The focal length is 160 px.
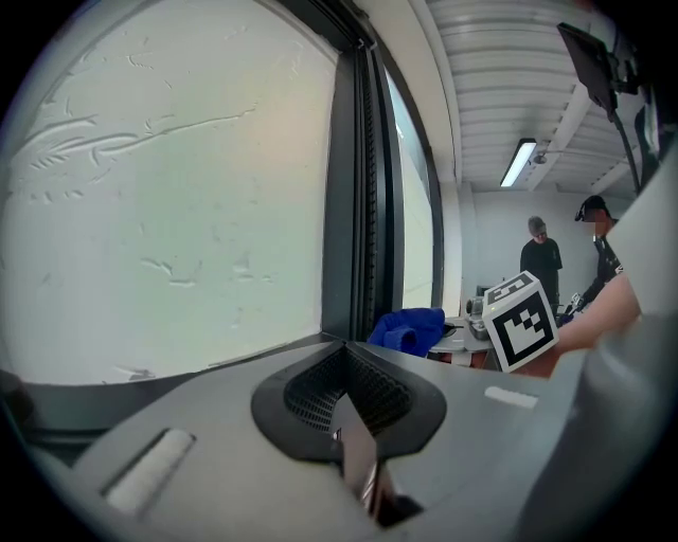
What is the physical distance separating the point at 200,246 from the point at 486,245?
11.991 ft

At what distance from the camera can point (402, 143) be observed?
74.3 cm

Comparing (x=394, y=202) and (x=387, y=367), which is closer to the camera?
(x=387, y=367)

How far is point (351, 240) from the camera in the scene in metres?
0.225

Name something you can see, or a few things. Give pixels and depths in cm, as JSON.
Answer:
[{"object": "cloth", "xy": [408, 328], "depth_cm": 15.7}]

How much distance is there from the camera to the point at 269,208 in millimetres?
176

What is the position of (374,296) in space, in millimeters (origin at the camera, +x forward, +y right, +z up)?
(219, 48, -42)

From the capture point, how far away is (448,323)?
18.5 centimetres

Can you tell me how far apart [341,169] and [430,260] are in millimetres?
1443

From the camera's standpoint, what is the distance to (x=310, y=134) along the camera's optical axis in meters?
0.218

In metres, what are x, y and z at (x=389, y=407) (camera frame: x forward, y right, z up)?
(0.064, 0.025, -0.071)

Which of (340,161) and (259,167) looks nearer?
(259,167)

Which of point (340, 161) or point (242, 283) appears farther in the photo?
point (340, 161)

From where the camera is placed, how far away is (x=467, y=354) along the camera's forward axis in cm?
12.2

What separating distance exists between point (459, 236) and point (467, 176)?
4.042 ft

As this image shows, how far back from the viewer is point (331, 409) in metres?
0.085

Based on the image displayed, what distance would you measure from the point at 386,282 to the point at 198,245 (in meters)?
0.236

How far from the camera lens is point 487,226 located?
2371 millimetres
